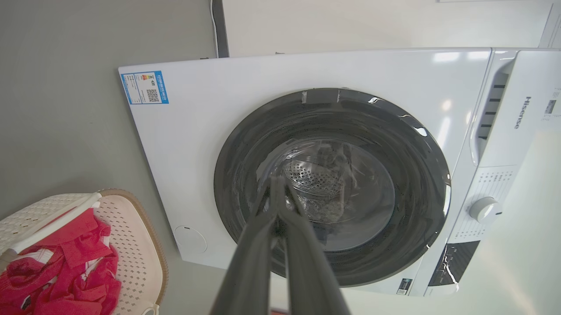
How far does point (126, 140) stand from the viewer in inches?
17.75

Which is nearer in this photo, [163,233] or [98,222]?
[98,222]

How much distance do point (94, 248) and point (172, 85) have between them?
30.6 centimetres

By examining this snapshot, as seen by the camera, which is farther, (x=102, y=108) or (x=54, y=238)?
(x=102, y=108)

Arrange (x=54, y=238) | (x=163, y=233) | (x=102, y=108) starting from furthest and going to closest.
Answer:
(x=163, y=233) > (x=102, y=108) > (x=54, y=238)

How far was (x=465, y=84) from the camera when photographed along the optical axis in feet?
0.991

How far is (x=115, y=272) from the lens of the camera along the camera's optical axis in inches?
15.90

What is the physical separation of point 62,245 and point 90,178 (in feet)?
0.423

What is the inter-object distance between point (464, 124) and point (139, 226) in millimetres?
555

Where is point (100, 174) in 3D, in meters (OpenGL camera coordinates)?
(-0.344, -0.014, -0.403)

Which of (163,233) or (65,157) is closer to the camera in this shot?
(65,157)

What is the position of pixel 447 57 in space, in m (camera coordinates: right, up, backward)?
(0.235, 0.153, -0.291)

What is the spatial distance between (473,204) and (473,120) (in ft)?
0.544

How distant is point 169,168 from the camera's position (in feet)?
1.483

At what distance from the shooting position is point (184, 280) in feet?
2.099

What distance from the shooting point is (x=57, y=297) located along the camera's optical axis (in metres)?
0.292

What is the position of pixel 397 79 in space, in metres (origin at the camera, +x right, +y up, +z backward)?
(0.174, 0.131, -0.315)

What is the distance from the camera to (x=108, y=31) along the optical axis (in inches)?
15.37

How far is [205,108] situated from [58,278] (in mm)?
344

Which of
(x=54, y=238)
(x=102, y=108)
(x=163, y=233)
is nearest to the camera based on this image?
(x=54, y=238)

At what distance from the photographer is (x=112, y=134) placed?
424mm

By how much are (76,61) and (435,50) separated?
0.571 metres

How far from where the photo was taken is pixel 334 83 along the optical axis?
0.331 metres
